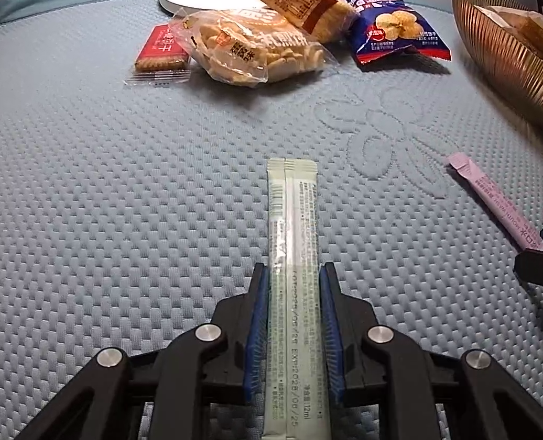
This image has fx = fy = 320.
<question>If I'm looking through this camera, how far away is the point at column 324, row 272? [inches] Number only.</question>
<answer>4.5</answer>
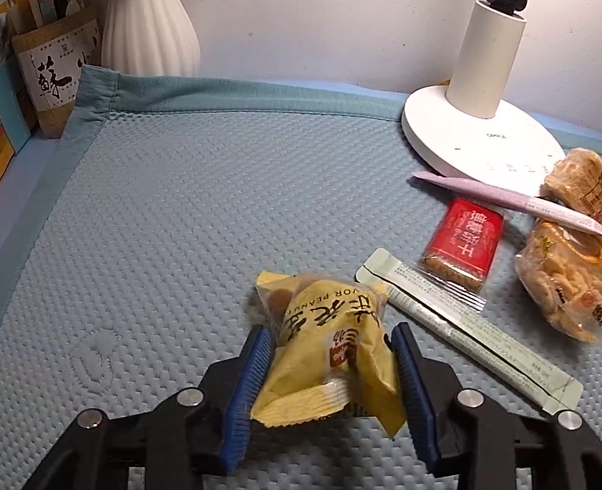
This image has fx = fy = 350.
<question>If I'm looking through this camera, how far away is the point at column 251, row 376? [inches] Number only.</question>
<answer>3.5</answer>
